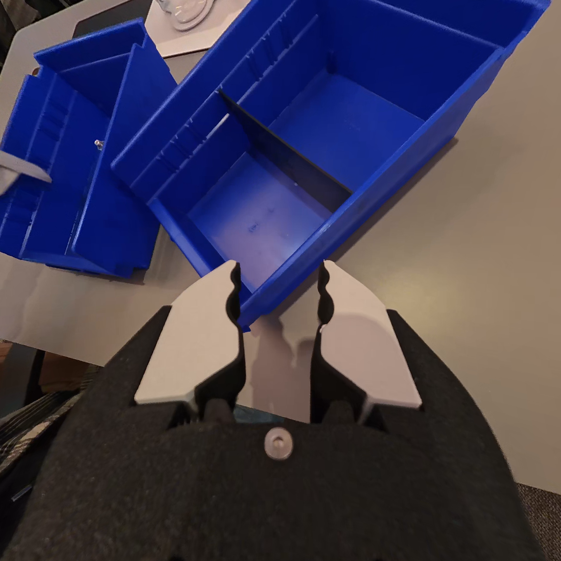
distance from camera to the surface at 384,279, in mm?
~233 mm

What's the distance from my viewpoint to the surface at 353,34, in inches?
~9.4 in

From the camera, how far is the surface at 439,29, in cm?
~18.1 cm

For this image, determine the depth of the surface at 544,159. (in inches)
~8.2 in

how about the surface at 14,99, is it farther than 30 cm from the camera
Yes

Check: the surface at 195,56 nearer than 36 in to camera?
Yes

